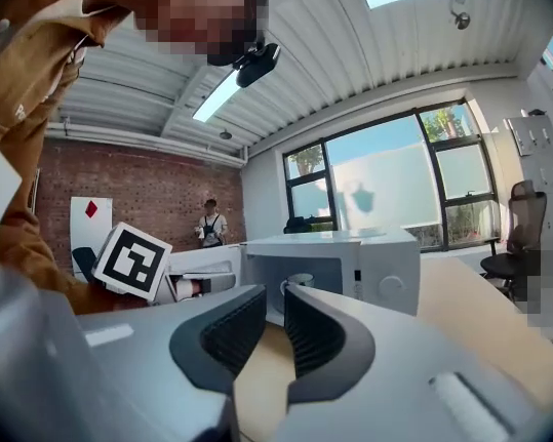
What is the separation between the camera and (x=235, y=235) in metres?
3.344

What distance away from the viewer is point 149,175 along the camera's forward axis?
2085mm

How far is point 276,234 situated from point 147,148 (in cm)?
275.7

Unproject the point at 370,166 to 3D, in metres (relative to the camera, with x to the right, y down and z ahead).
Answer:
(1.480, -0.840, 2.123)

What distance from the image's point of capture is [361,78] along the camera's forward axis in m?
1.435

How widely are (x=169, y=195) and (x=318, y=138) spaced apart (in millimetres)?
2843

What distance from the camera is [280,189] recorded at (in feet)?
9.666

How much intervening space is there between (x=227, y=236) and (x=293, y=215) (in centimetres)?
145.3

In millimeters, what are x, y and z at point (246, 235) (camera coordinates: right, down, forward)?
(-691, 336, 3570)

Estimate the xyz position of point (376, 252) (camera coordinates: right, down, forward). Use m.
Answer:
(0.160, 0.053, 0.225)

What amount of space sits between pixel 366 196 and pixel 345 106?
1.440 m

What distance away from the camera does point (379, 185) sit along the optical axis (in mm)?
2068

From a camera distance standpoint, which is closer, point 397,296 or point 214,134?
point 397,296

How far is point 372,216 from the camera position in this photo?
2.157 metres

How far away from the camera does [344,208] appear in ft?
8.015

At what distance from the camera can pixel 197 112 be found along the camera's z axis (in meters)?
1.503

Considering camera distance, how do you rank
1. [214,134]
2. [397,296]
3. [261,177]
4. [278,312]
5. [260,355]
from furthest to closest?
[261,177] > [214,134] > [278,312] > [260,355] > [397,296]

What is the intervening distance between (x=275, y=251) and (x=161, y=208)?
2676 millimetres

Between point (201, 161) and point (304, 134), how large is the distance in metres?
2.062

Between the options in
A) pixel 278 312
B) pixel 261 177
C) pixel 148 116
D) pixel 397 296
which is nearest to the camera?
pixel 397 296

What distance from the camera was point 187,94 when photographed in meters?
1.345

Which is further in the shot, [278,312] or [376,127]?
[376,127]

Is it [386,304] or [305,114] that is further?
[305,114]
